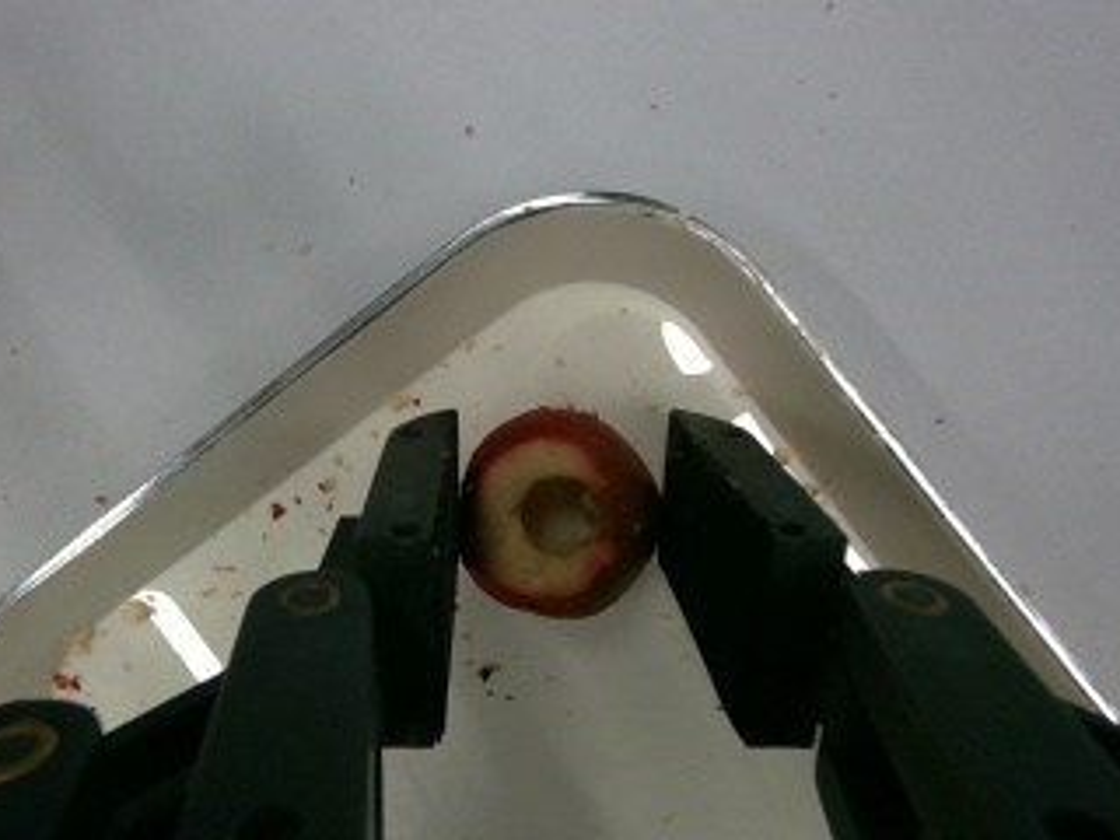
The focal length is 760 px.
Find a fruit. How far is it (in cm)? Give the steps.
Position in the image: (554, 484)
Opposite edges: (560, 411), (560, 614)
Apparent size = 614 − 411 = 203 px
Real size ≈ 2.3 cm
Distance = focal length × real size / apparent size = 760 × 2.3 / 203 = 8.6 cm
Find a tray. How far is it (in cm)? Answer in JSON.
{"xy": [586, 306], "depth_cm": 12.1}
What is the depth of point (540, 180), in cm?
12.6
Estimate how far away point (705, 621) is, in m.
0.084
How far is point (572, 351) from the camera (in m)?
0.121
